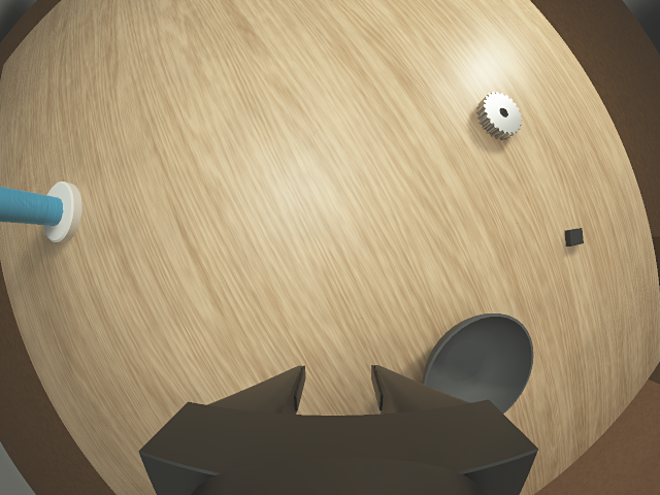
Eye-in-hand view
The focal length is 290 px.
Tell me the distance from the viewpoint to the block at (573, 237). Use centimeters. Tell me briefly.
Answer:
It's 28.6 cm away.
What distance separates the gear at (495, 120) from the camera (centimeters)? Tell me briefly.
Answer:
It's 27.6 cm away.
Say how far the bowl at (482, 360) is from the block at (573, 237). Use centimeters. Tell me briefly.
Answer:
Roughly 20.9 cm in a straight line.
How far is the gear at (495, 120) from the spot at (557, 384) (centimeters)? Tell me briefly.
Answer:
About 38.4 cm apart.
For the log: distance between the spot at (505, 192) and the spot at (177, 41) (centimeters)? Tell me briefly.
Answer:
It comes to 49.3 cm.
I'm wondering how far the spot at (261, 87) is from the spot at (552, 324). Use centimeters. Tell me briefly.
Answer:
They're about 48.5 cm apart.
